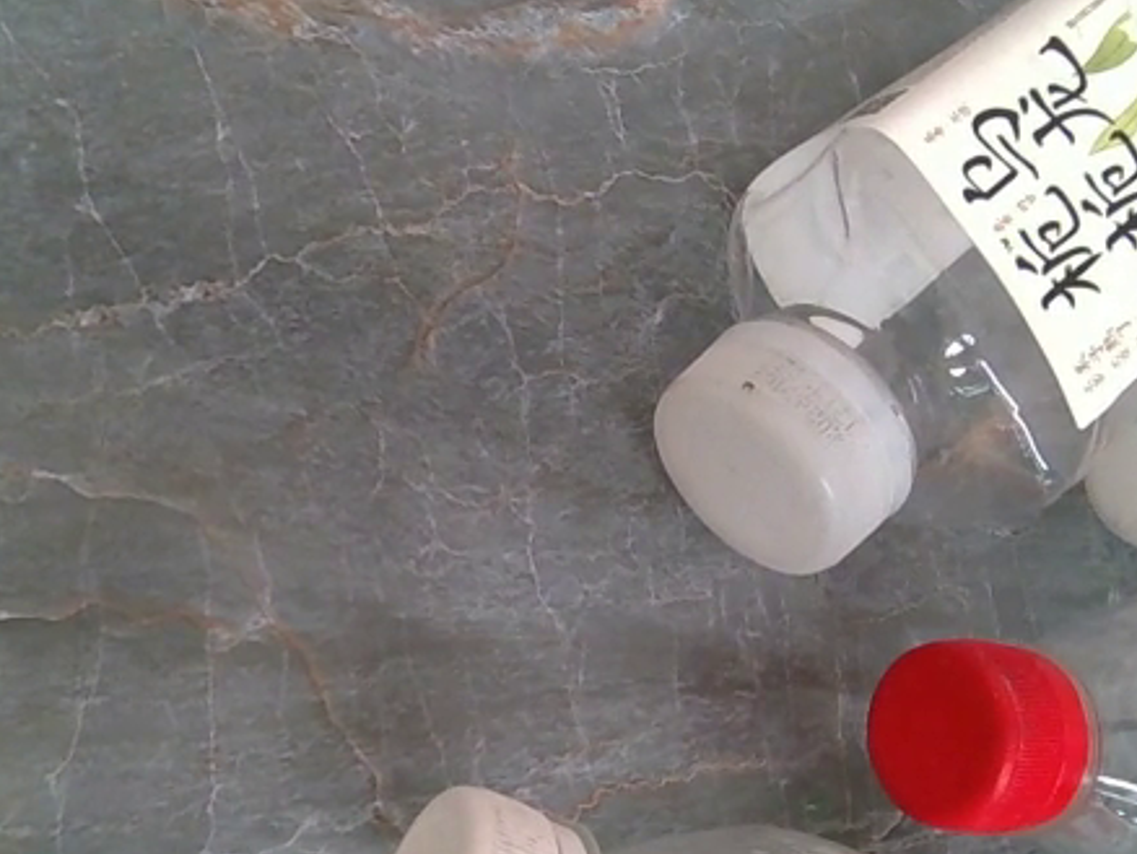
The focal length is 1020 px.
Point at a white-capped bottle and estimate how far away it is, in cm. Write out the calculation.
Position in the image: (1070, 201)
Edge pixels: (906, 78), (1117, 393)
Span in the image = √((1117 − 906)² + (393 − 78)²) = 379 px
Real span ≈ 6.0 cm
Distance from the camera = focal length × real span / span in the image = 1020 × 6.0 / 379 = 16.1 cm
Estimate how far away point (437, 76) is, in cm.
17.6
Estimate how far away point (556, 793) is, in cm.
18.0
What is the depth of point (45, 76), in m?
0.15
